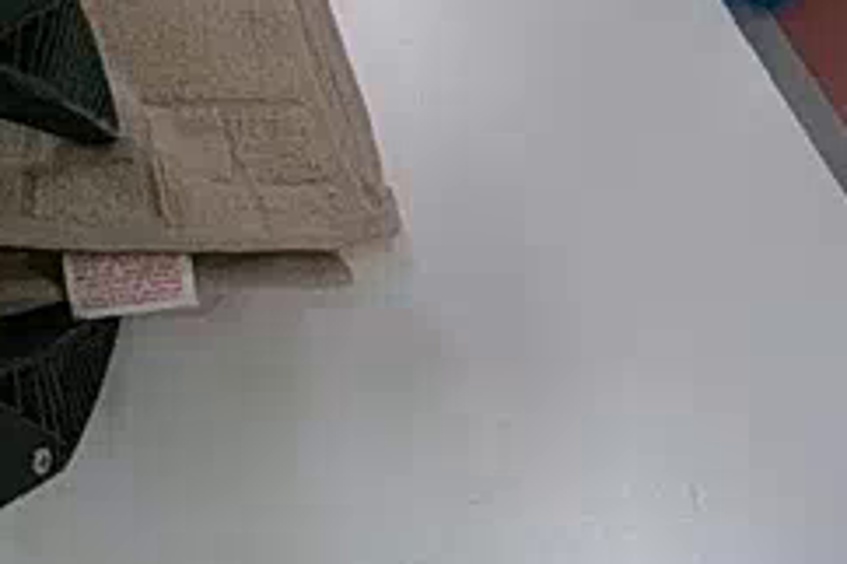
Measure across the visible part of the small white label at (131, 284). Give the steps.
Real size ≈ 1.6 cm
Endpoints: (131, 253), (131, 313)
Size in pixels = 313 − 253 = 60 px
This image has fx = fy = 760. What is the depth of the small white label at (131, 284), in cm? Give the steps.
Distance from the camera = focal length × real size / size in pixels = 760 × 1.6 / 60 = 20.3 cm
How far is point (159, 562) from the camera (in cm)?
18.0
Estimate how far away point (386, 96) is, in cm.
27.4
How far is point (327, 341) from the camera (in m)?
0.221
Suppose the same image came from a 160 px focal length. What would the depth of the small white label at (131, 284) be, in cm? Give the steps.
Distance from the camera = focal length × real size / size in pixels = 160 × 1.6 / 60 = 4.3 cm
